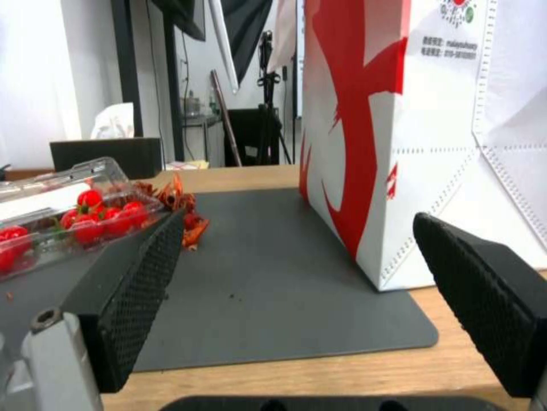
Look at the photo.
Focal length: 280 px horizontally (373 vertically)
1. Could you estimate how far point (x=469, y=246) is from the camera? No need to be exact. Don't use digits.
Nine centimetres
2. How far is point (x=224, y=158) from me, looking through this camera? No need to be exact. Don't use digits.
Two hundred seventy-two centimetres
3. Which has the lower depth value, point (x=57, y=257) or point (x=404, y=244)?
Point (x=404, y=244)
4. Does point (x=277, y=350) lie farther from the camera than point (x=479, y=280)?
Yes
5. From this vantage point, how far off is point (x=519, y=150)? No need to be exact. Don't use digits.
Twenty-four centimetres
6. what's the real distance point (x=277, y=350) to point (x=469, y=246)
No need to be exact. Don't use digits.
Fourteen centimetres
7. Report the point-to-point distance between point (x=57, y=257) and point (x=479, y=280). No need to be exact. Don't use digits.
Forty centimetres
